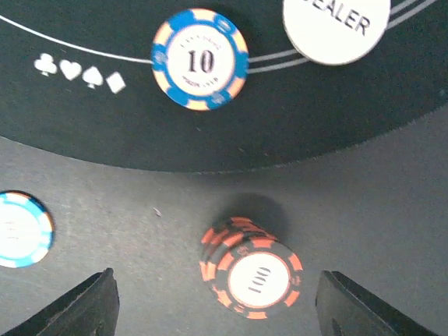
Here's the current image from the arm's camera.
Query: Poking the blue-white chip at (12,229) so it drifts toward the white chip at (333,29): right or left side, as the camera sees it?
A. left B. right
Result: A
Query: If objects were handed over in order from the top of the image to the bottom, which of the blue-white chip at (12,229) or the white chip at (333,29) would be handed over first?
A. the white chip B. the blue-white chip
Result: A
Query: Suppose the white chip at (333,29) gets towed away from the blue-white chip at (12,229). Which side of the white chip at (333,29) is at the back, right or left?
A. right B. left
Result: B
